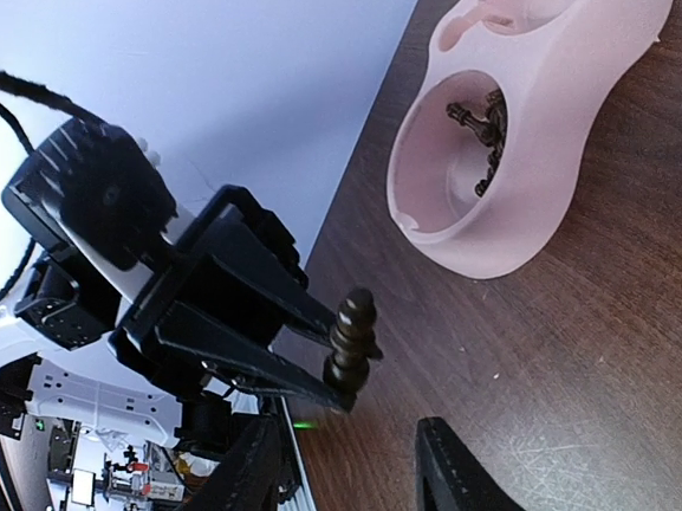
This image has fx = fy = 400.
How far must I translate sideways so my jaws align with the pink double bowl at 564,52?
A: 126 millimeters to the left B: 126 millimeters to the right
B: 126 millimeters to the right
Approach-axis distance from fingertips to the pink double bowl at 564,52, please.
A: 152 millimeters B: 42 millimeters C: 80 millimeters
A: 152 millimeters
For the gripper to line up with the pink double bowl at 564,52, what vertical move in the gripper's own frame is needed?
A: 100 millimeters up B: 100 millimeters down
A: 100 millimeters up
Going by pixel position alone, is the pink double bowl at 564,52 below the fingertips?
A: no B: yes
A: no
